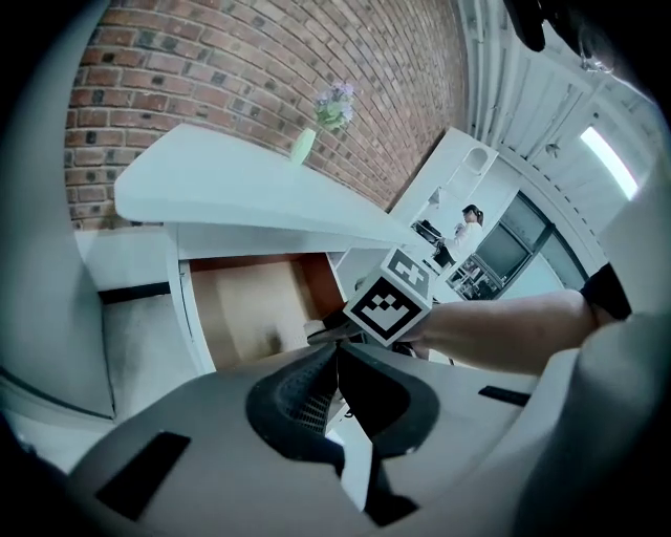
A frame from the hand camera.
Query: Point to any drawer, then give the depth in inches.
Result: (245,310), 11 inches
